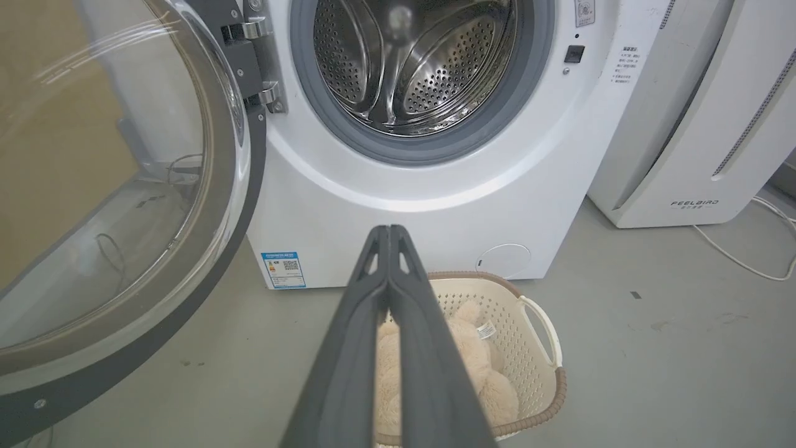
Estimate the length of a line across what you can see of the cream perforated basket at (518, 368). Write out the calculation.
Real size ≈ 23.0 cm
Edges: (478, 272), (541, 423)
Size in the image = sqrt((541 - 478)^2 + (423 - 272)^2) = 164 px
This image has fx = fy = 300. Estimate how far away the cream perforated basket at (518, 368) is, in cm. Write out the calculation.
Distance = focal length * real size / size in the image = 300 * 23.0 / 164 = 42.1 cm
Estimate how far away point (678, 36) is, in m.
0.598
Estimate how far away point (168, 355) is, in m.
0.568
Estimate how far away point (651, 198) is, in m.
0.756
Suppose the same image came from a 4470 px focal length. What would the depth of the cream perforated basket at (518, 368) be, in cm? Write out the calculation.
Distance = focal length * real size / size in the image = 4470 * 23.0 / 164 = 626.9 cm
